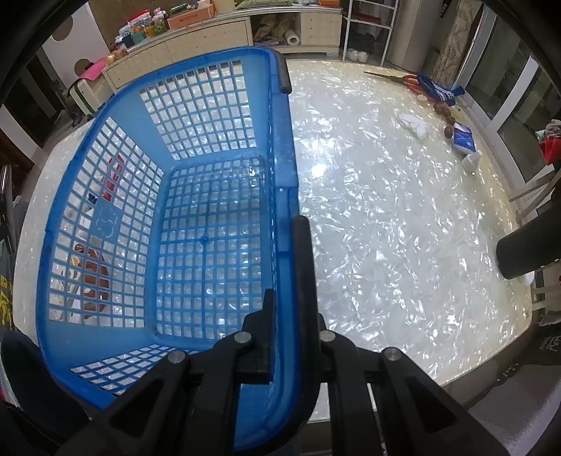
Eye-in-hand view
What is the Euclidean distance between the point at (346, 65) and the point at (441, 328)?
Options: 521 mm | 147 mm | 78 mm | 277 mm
521 mm

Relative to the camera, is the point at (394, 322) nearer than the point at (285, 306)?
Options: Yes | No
No

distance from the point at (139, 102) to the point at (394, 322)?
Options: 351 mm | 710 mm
351 mm

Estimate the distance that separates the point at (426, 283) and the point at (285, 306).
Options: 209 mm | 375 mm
209 mm

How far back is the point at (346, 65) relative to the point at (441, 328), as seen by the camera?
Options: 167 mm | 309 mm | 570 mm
167 mm

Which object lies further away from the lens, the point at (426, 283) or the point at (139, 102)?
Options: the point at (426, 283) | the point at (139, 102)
the point at (426, 283)

